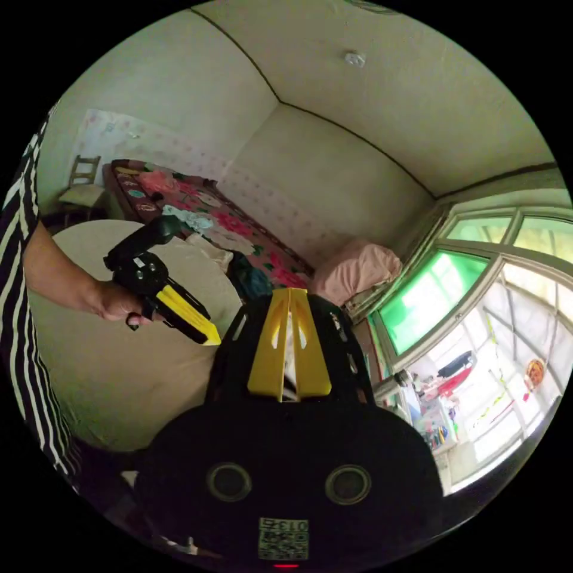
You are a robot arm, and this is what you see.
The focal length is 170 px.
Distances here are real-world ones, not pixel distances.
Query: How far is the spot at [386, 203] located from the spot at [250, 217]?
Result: 1.89 m.
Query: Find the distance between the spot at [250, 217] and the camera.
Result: 2.34 m.
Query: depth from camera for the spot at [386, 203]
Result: 1.73 m.
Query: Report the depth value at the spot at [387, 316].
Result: 1.63 m.
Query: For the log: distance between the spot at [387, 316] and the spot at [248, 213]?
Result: 2.37 m.
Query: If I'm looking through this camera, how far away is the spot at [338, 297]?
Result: 1.58 m.
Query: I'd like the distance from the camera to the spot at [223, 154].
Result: 1.98 m.
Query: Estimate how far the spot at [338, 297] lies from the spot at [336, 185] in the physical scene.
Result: 1.50 m.
